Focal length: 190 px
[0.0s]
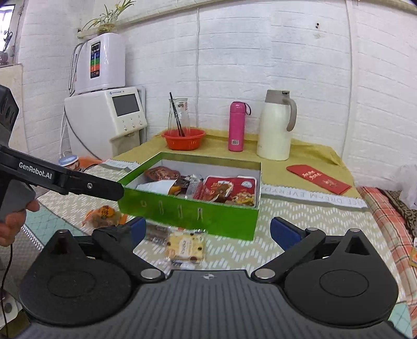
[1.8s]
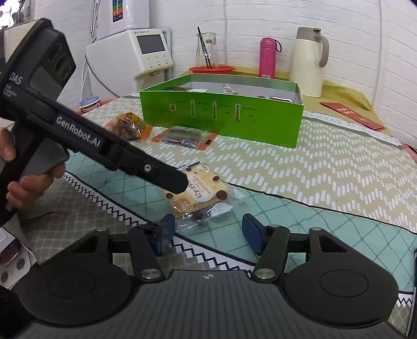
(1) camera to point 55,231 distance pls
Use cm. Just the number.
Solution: 14.7
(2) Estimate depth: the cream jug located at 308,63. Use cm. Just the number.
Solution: 52.6
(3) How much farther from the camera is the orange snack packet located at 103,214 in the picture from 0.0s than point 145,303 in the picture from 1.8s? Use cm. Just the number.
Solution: 26.8
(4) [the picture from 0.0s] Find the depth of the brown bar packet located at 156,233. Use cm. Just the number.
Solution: 31.8
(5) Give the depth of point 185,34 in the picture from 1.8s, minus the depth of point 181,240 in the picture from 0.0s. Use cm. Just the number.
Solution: 47.1
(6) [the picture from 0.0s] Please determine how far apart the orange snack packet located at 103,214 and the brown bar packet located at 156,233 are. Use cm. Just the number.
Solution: 10.4
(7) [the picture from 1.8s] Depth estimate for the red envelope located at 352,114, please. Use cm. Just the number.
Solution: 43.8
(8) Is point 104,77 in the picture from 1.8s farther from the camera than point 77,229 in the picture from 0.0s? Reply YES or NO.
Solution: YES
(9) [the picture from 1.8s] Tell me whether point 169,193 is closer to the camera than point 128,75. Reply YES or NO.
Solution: YES
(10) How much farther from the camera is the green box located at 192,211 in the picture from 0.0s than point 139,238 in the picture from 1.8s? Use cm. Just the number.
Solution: 23.4
